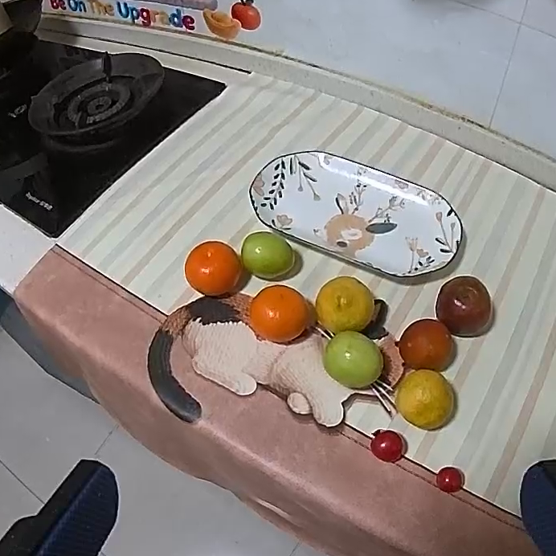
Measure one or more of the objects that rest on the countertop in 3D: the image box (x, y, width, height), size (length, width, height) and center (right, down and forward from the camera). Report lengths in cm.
1. yellow lemon: [395, 369, 60, 61], [5.6, 5.1, 5.1], [14.3, 12.7, 46.5] cm
2. green apple: [324, 331, 60, 58], [5.5, 4.8, 5.3], [7.5, 9.1, 49.3] cm
3. brown round fruit: [398, 318, 57, 53], [5.3, 4.2, 5.1], [15.3, 7.8, 49.8] cm
4. brown round fruit: [435, 276, 58, 60], [6.1, 5.0, 5.6], [20.3, 3.5, 52.2] cm
5. green apple: [241, 231, 54, 49], [5.1, 4.1, 5.1], [-1.0, -1.9, 57.4] cm

